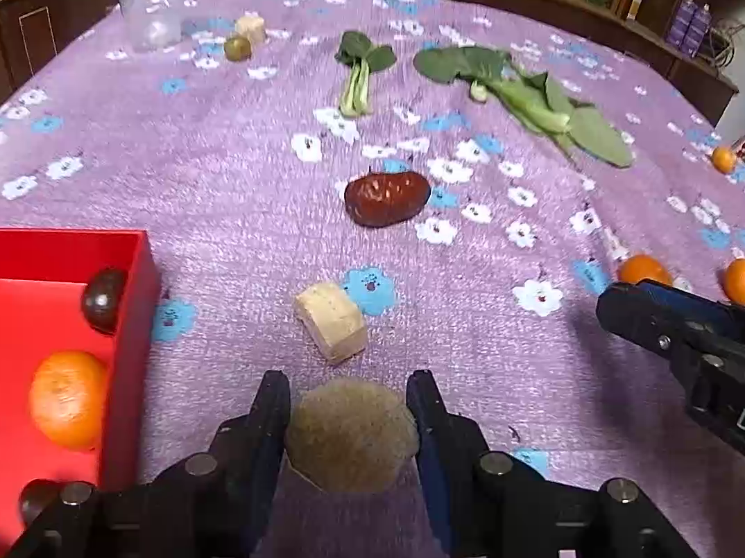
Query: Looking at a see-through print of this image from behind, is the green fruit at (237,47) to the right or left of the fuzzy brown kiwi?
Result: right
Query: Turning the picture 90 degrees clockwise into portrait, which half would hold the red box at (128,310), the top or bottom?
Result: top
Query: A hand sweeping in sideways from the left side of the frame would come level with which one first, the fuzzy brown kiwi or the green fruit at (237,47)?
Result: the green fruit
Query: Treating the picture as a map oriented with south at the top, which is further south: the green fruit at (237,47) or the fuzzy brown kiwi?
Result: the green fruit
